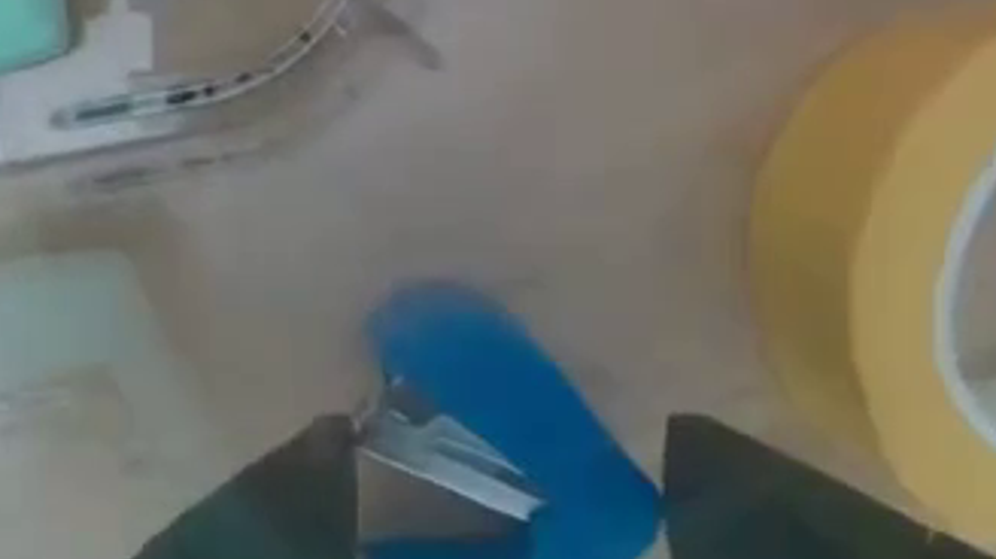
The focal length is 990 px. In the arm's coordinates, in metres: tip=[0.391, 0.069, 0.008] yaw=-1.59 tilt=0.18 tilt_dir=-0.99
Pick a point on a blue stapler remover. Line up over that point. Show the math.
Blue stapler remover: at (487, 475)
Where the gripper would land: (508, 458)
Offset right in the image ~ -0.002 m
Offset up in the image ~ -0.002 m
Image right, in the arm's axes = (cos(yaw), sin(yaw)) = (cos(-1.59), sin(-1.59)) = (-0.019, -1.000)
Image up, in the arm's axes = (-sin(yaw), cos(yaw)) = (1.000, -0.019)
Move = offset right * image right + offset up * image up = -0.002 * (-0.019, -1.000) + (-0.002) * (1.000, -0.019) = (-0.002, 0.002) m
Goal = tip + move = (0.391, 0.069) + (-0.002, 0.002) = (0.389, 0.071) m
Distance to move = sqrt((-0.002)**2 + 0.002**2) = 0.003 m
Lined up before moving (within 0.02 m)? 0.003 < 0.02, so yes
